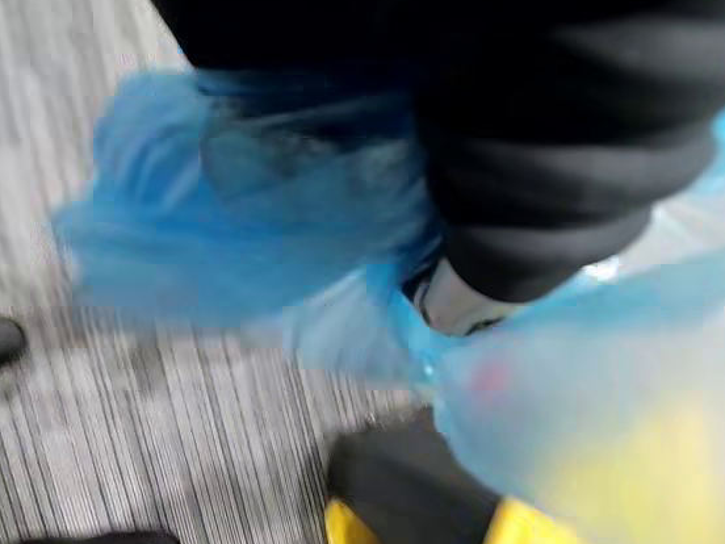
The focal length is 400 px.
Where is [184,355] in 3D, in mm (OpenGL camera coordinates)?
(-252, -119, -566)

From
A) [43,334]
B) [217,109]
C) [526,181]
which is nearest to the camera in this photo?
[526,181]

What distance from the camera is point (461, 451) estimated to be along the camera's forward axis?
11.4 cm

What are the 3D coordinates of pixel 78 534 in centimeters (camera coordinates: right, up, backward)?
(-35.2, -32.5, -48.2)

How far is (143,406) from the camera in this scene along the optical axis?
53.6 centimetres

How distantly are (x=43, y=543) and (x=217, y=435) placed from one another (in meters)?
0.219

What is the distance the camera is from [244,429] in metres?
0.583

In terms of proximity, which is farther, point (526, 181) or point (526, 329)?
point (526, 329)

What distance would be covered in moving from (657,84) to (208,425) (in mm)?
628

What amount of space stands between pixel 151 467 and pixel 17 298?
269 millimetres

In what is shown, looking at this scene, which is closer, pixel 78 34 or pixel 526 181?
pixel 526 181

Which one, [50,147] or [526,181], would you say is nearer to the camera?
[526,181]

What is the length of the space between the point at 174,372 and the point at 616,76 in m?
0.614

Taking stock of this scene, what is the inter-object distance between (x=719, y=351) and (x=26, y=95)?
732mm

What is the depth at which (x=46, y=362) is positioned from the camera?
19.73 inches

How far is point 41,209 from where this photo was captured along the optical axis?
527 mm

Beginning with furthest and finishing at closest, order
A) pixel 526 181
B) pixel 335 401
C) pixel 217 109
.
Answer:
pixel 335 401
pixel 217 109
pixel 526 181

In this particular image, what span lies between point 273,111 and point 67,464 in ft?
1.978

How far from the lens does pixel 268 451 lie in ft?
1.938

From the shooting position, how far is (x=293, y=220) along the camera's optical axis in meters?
0.097

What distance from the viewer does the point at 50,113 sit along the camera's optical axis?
549mm

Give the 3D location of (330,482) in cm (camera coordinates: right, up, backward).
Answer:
(-5.1, -33.8, -61.7)

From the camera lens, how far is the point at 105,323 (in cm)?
53.4
